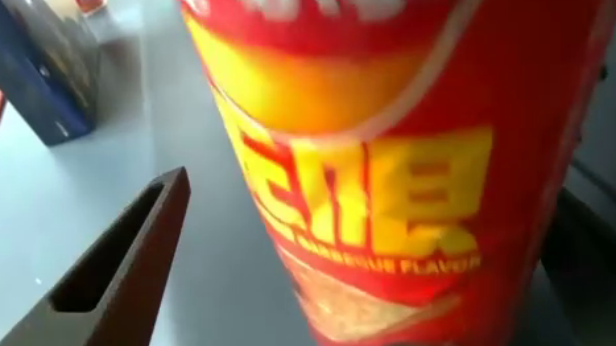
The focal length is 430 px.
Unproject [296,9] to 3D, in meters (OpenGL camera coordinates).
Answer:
(-0.001, 0.017, -0.046)

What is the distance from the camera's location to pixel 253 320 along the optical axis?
196 mm

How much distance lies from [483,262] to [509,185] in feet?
0.06

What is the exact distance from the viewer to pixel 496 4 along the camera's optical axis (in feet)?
0.14

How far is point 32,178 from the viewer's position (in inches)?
11.65

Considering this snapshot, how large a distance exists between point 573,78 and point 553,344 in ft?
0.48

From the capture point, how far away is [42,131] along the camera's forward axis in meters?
0.31

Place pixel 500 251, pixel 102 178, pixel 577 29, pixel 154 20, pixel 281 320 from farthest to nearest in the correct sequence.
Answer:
pixel 154 20, pixel 102 178, pixel 281 320, pixel 500 251, pixel 577 29

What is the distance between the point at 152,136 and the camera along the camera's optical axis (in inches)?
11.99

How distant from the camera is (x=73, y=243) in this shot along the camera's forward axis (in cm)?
24.6

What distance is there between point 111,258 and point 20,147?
0.29 m

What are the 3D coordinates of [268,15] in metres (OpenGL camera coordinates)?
(-0.004, 0.017, -0.047)

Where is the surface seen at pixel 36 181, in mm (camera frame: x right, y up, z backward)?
(-180, -6, -293)

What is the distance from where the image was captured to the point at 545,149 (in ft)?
0.19

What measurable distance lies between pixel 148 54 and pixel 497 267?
38.3 cm

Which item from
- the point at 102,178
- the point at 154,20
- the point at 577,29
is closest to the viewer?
the point at 577,29

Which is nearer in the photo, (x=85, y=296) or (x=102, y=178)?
(x=85, y=296)

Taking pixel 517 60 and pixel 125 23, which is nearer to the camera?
pixel 517 60

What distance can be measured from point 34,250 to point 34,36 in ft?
0.45

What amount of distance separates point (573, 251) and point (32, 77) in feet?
1.03

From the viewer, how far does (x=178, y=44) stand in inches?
15.56

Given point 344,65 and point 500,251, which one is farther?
point 500,251

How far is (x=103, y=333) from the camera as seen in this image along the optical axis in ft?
0.25
